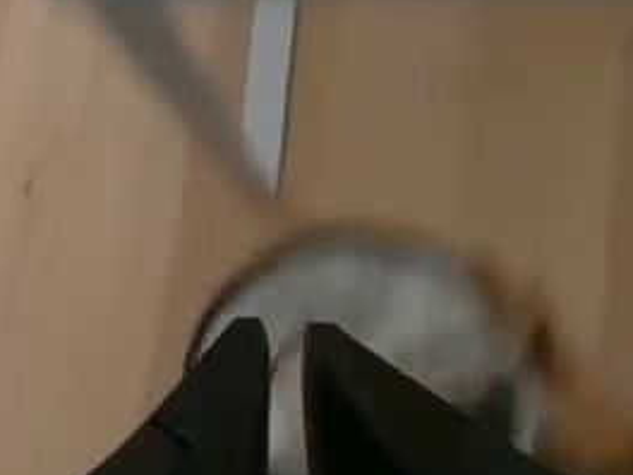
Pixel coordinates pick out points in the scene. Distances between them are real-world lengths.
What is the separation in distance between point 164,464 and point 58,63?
0.879 ft

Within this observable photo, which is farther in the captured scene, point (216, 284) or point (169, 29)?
point (216, 284)

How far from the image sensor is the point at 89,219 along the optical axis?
11.10 inches

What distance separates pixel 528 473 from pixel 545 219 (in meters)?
0.200

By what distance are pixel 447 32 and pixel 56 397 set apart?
7.42 inches

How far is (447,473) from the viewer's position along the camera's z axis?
0.219 feet

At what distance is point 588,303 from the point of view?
250 mm

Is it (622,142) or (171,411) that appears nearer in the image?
(171,411)

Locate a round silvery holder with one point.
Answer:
(413, 310)

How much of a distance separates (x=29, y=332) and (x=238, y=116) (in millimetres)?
110

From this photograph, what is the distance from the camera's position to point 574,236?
0.256 metres

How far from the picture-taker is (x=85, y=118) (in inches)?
11.52

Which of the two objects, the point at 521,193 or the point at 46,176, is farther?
the point at 46,176

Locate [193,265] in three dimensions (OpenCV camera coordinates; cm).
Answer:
(-4.4, 1.0, 27.2)

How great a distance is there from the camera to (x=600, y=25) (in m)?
0.272

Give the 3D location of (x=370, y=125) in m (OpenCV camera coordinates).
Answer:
(0.018, -0.039, 0.275)

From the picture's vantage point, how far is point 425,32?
281mm

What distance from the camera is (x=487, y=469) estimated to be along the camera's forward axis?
0.068 m
